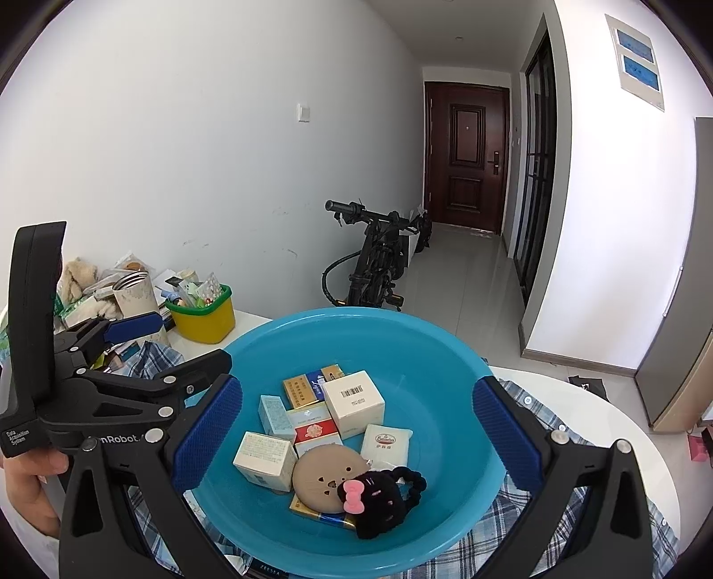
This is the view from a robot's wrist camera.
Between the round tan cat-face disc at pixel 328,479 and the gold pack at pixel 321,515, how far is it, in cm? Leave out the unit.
4.2

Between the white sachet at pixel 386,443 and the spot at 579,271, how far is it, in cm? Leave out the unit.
141.8

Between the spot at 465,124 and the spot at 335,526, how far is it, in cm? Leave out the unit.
414.6

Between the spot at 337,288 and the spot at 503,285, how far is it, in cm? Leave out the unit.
156.1

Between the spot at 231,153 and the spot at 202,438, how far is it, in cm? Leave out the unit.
100.0

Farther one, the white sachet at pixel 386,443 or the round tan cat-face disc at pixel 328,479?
white sachet

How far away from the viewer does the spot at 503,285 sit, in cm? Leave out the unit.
227.3

